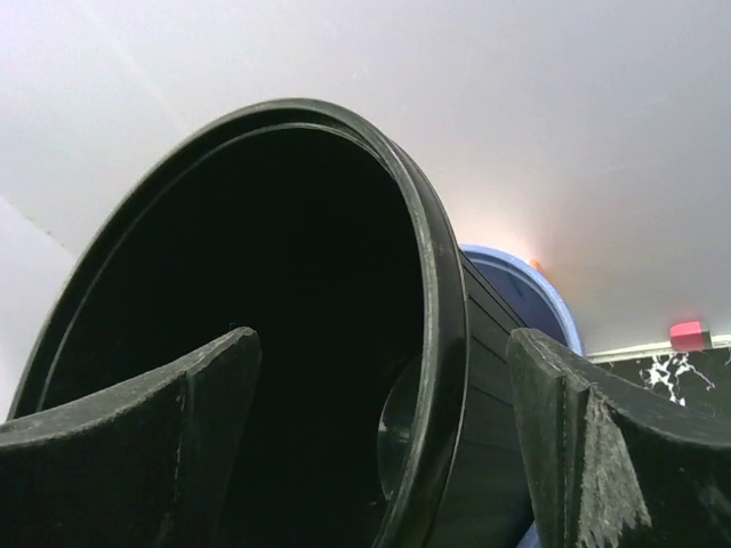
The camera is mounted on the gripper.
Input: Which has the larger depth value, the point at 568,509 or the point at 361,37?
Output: The point at 361,37
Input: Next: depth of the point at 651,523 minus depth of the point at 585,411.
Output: Around -2.2 cm
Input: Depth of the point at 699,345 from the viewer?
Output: Around 66.5 cm
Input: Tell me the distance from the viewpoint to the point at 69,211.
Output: Around 87.7 cm
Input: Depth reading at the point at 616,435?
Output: Around 7.4 cm
